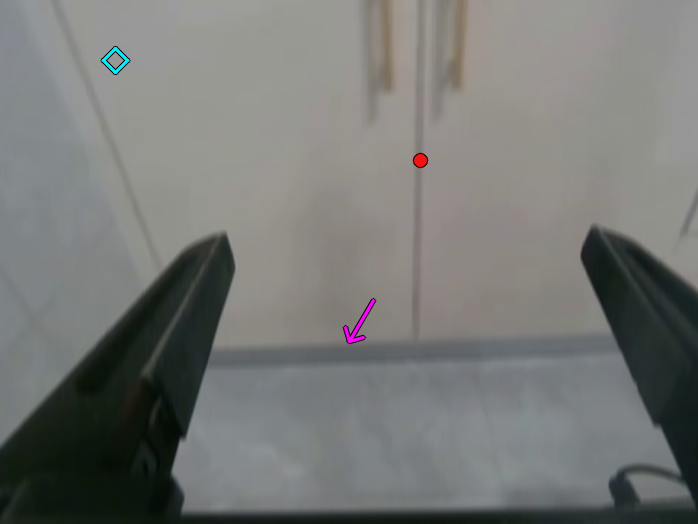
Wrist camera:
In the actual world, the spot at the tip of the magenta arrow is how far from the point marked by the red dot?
37 cm.
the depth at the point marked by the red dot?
64 cm.
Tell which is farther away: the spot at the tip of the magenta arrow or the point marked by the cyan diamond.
The spot at the tip of the magenta arrow.
